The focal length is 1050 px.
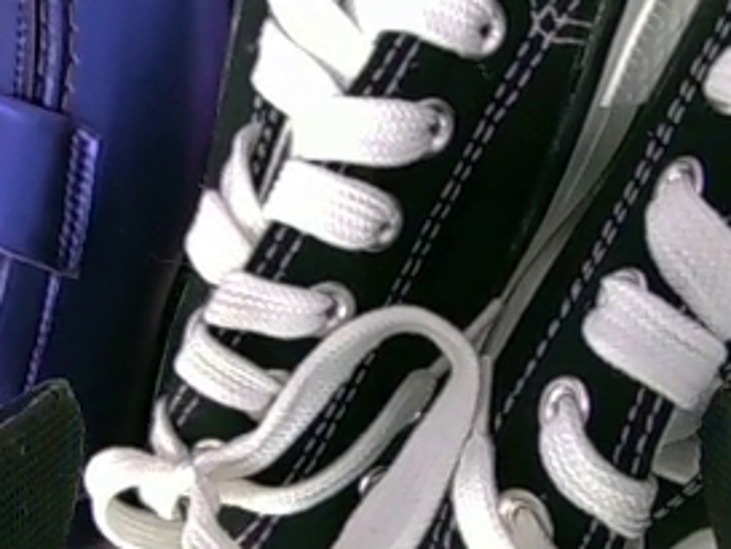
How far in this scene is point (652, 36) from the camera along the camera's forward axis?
0.557 ft

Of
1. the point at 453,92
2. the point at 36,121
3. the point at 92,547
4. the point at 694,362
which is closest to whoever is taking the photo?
the point at 694,362

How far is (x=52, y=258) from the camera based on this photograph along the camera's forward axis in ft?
0.711

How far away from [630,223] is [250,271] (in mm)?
59

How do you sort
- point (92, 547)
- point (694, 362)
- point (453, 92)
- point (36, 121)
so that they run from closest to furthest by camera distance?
point (694, 362) → point (453, 92) → point (36, 121) → point (92, 547)

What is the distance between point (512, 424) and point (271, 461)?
0.135 feet

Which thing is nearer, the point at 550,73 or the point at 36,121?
the point at 550,73

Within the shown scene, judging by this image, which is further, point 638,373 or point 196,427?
point 196,427

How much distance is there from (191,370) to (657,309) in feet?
0.242

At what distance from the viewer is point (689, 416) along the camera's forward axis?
13.7cm

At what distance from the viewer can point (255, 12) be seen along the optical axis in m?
0.204

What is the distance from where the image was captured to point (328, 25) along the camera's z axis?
0.168 meters

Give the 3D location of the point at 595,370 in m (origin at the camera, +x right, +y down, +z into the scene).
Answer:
(0.031, 0.013, 0.140)

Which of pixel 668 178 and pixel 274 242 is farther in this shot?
pixel 274 242

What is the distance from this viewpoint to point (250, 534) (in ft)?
0.556

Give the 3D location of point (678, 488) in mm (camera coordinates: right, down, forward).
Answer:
(44, 30, 147)

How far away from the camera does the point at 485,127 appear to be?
0.168 metres

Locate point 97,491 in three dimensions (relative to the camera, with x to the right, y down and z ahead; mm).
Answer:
(-46, 37, 182)

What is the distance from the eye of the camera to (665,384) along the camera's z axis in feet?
0.433

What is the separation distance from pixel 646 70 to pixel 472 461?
0.238ft

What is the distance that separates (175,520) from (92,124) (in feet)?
0.273

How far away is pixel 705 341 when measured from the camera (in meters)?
0.131

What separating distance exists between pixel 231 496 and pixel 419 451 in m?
0.033
